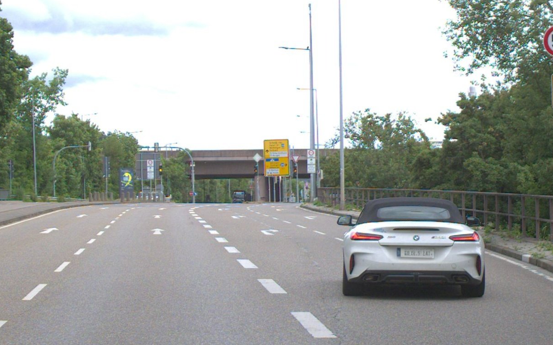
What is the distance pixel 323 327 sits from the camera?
644 inches

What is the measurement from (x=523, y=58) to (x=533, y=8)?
1446mm

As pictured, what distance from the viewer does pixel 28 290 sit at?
2119cm

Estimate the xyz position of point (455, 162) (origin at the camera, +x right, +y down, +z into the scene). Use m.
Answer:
(6.27, -0.34, 55.03)

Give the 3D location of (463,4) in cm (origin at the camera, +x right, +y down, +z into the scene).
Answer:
(469, -420, 3951)

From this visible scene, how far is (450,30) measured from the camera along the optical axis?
4009cm

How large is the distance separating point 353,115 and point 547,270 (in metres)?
47.2

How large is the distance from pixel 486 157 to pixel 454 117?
2.38 metres

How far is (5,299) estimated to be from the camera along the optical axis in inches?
766

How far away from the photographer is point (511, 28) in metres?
39.0

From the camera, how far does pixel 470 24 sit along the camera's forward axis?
4014 centimetres

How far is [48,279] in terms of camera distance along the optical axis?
23.3m

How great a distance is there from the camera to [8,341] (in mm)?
14587

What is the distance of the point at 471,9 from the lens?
1591 inches

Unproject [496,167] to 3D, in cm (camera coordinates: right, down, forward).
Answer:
(738, -16, 5274)
